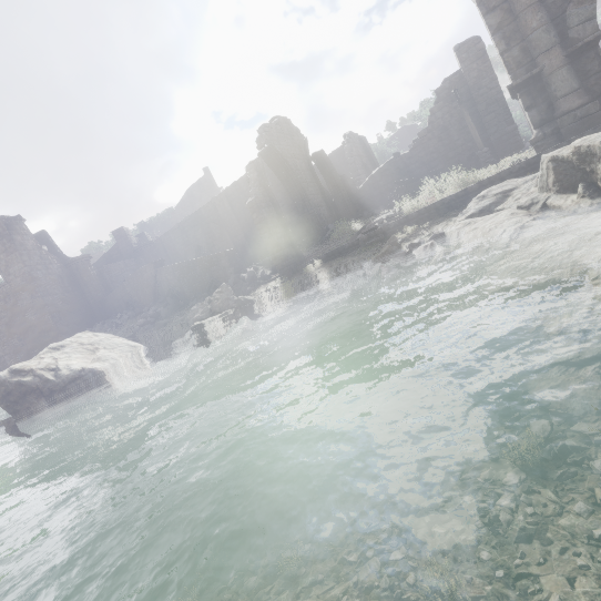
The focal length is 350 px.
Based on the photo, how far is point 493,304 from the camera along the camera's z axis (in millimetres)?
6225

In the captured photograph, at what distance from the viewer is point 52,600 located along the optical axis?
4956 mm

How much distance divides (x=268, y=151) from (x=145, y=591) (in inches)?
694

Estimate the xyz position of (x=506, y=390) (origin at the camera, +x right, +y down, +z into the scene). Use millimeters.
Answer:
(2557, 1109, 4669)

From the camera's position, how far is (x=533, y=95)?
10.6 metres

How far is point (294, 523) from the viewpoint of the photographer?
433 cm

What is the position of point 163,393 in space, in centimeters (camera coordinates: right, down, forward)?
(-493, 327, 1267)

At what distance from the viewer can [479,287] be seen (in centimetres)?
645

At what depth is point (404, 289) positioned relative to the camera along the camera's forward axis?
28.2ft

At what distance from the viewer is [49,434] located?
11.0 meters

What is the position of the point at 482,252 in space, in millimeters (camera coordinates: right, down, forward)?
(3850, -1056, 7710)

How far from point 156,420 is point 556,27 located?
15.4 m

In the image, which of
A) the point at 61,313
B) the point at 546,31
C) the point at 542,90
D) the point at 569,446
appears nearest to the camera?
the point at 569,446

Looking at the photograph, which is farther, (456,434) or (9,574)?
(9,574)

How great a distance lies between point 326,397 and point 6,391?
33.6ft

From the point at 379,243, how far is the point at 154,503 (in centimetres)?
1036

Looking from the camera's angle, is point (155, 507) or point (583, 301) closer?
point (583, 301)

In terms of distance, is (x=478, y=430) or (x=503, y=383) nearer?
(x=478, y=430)

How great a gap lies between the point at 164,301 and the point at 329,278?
1382 centimetres

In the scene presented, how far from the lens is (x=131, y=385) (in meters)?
12.9

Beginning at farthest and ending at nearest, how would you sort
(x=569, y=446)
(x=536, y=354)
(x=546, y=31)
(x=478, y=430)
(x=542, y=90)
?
(x=542, y=90) → (x=546, y=31) → (x=536, y=354) → (x=478, y=430) → (x=569, y=446)

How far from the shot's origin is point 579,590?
8.46 ft

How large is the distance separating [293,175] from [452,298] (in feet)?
45.6
